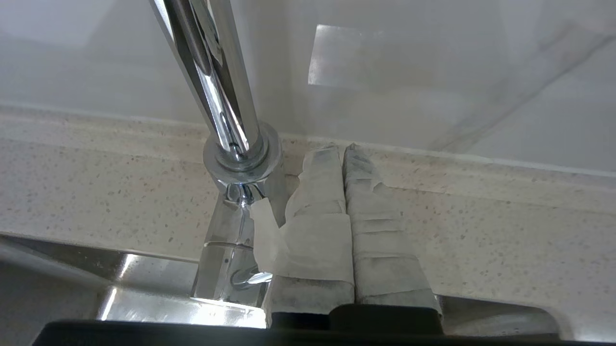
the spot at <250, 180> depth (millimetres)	179
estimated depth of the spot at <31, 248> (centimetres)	27.7
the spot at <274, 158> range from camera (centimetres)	18.5
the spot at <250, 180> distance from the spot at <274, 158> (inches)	0.8
